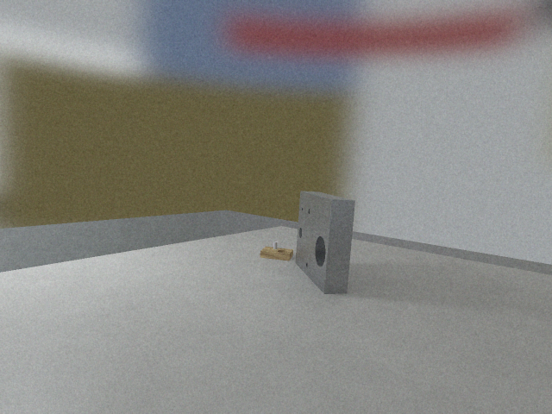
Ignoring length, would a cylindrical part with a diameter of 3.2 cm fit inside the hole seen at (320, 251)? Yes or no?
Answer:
yes
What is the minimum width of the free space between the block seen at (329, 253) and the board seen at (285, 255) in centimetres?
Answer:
~1.9 cm
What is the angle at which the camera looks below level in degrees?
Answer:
~6°
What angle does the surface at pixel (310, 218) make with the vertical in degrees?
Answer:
~0°
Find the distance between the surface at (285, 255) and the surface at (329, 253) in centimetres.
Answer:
~19.9 cm
